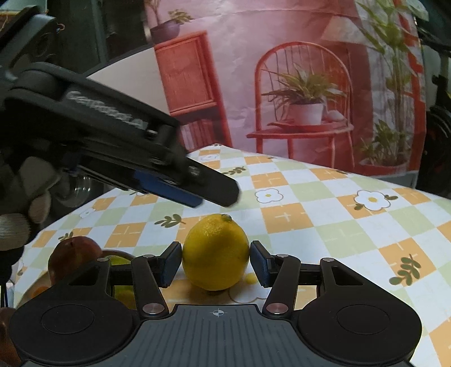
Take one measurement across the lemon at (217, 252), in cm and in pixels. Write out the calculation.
Real span ≈ 4.2 cm
Edges: (182, 252), (249, 252)
Apparent span = 249 − 182 = 67 px
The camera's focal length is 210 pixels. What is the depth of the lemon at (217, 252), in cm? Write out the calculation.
Depth = focal length × real span ÷ apparent span = 210 × 4.2 ÷ 67 = 13.2 cm
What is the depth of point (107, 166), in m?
0.133
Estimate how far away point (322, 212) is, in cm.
23.6
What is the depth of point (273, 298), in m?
0.063
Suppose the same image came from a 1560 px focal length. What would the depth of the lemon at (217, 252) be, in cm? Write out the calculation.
Depth = focal length × real span ÷ apparent span = 1560 × 4.2 ÷ 67 = 97.8 cm
